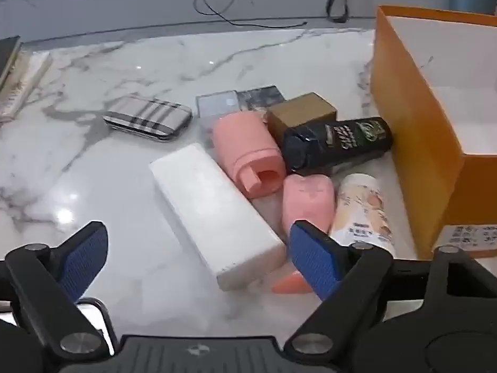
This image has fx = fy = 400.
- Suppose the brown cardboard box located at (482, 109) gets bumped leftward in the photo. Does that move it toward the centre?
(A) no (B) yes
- B
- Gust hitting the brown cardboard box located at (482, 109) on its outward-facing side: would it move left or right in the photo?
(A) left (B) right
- A
